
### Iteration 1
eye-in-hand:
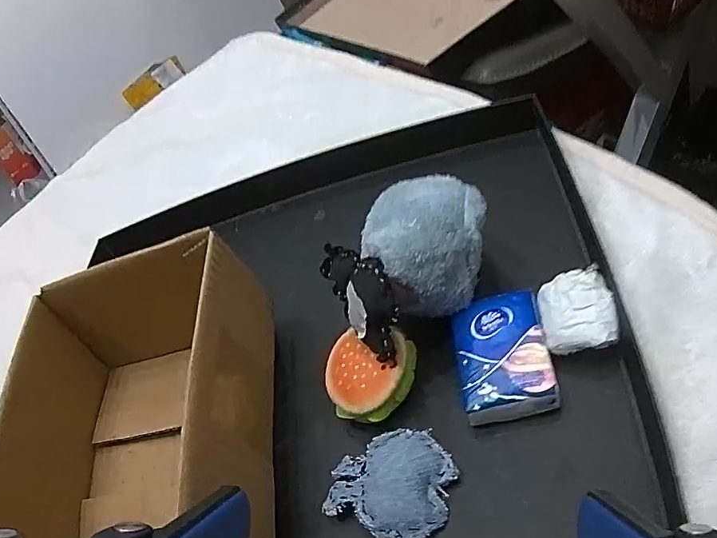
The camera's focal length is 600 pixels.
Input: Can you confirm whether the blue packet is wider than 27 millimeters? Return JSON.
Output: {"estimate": true}

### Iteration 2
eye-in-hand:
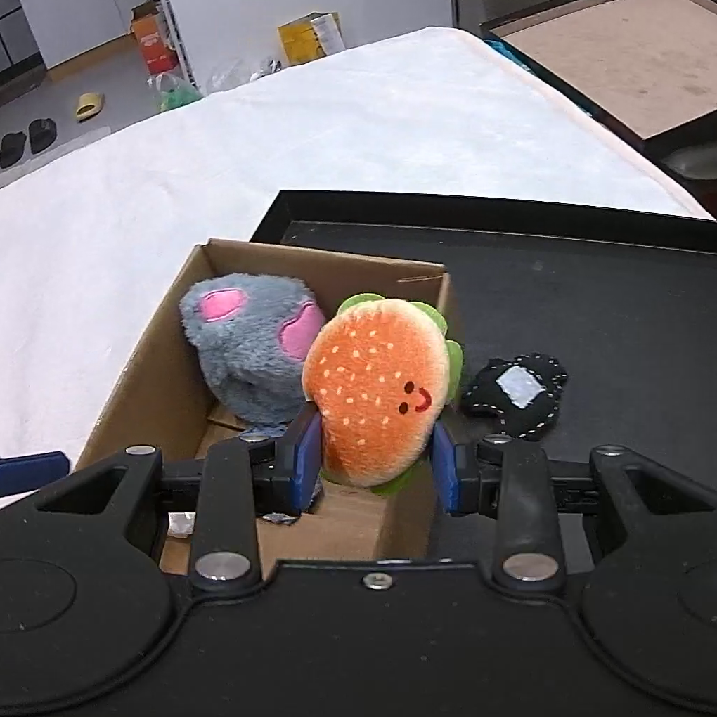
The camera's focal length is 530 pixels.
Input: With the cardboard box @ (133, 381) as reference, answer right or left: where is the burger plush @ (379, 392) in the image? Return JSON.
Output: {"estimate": "right"}
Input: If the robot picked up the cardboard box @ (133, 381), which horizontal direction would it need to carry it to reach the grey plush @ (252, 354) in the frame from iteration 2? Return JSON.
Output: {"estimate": "right"}
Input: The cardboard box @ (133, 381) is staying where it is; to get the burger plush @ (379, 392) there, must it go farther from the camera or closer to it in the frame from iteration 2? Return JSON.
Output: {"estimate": "farther"}
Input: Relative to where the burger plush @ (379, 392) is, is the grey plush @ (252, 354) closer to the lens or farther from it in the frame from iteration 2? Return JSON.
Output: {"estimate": "farther"}
